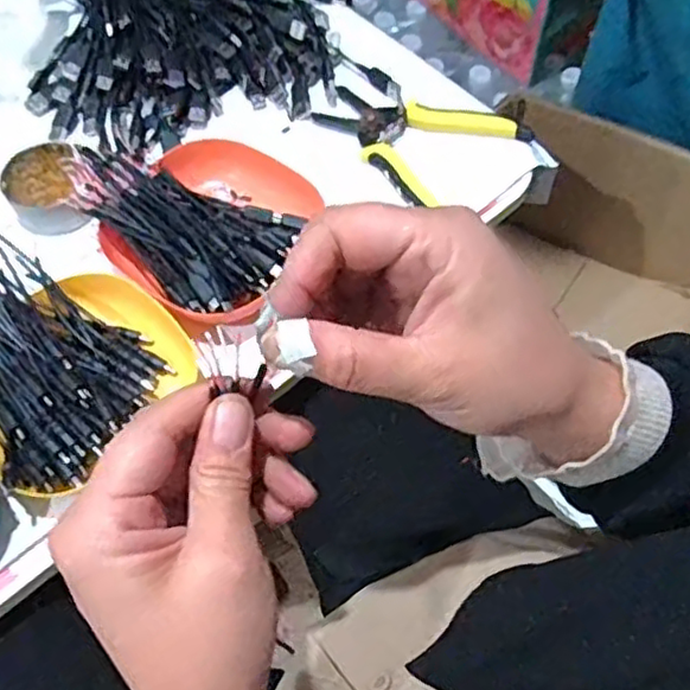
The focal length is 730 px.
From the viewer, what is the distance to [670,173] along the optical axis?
0.773 m

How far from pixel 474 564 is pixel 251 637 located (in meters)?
0.143

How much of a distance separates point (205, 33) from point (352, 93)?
128mm

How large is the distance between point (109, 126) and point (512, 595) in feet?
1.562

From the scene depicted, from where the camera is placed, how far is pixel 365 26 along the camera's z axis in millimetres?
663

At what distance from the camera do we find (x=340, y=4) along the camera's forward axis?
26.61 inches

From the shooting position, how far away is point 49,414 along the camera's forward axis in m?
0.448

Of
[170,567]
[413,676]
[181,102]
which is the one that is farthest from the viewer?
[181,102]

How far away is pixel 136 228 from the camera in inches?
20.22

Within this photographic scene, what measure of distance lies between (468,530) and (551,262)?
1.691ft

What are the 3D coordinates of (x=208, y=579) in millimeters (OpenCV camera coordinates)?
(-42, 74, 226)

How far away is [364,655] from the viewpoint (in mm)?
336

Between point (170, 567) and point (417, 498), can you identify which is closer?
point (170, 567)

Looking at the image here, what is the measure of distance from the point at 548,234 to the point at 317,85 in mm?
403

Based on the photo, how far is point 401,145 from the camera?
1.913 ft

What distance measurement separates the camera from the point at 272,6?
0.640m

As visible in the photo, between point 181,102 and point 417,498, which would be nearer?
point 417,498

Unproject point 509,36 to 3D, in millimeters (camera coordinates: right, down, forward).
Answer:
(219, -397, 998)

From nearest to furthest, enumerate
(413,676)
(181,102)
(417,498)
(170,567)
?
(170,567)
(413,676)
(417,498)
(181,102)

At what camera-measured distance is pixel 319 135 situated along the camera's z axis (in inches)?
23.79

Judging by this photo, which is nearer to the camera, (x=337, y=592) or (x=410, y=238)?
(x=410, y=238)

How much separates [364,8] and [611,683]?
1067 mm

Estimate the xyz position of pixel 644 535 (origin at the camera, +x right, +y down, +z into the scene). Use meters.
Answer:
(0.133, 0.085, 0.308)
